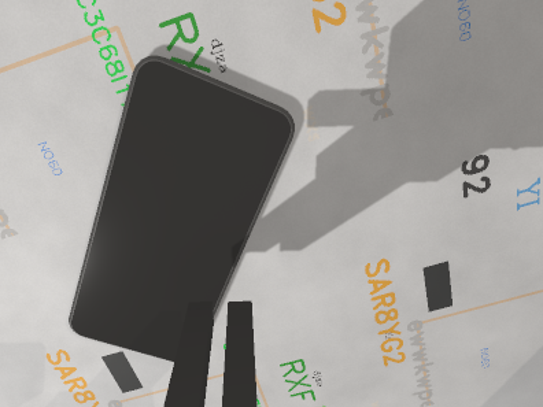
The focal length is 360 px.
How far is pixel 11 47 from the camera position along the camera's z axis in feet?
0.449

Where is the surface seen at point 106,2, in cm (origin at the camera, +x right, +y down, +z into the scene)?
(-6.3, -7.6, 13.6)

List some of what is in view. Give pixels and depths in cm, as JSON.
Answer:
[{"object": "phone", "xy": [174, 204], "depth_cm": 15.6}]

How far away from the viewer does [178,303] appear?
172mm

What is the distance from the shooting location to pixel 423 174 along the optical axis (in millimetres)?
173

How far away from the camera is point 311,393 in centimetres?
21.1

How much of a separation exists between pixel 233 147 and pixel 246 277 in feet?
0.224

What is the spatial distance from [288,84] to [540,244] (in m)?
0.152

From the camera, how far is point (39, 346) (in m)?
0.181

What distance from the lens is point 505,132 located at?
0.171 m

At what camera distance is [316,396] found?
0.697 ft

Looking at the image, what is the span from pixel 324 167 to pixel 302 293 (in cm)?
6.7

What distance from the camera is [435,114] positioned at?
16.5 centimetres

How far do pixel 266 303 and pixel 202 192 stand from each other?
0.235ft

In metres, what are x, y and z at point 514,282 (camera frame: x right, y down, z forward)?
(0.128, 0.043, 0.199)
